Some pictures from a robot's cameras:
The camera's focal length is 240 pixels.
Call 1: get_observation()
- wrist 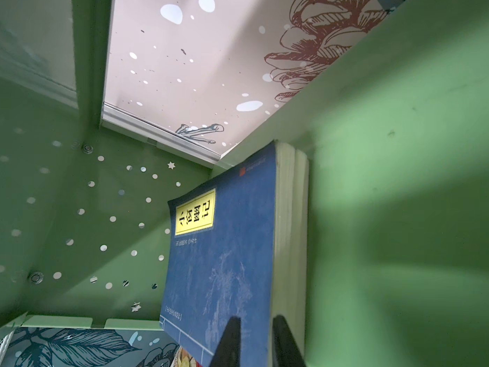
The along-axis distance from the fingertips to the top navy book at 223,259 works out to 6.4 centimetres.
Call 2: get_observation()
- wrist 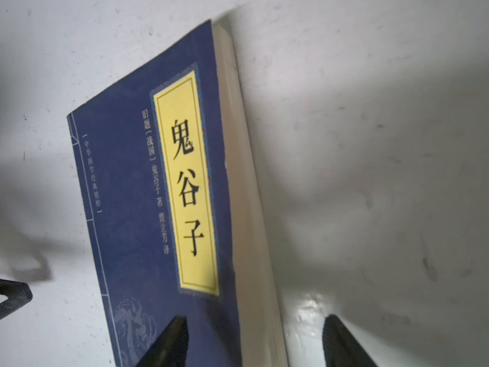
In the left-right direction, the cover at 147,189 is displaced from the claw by 5.8 centimetres to the left.
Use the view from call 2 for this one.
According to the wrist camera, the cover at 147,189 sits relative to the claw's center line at 3.1 centimetres up.
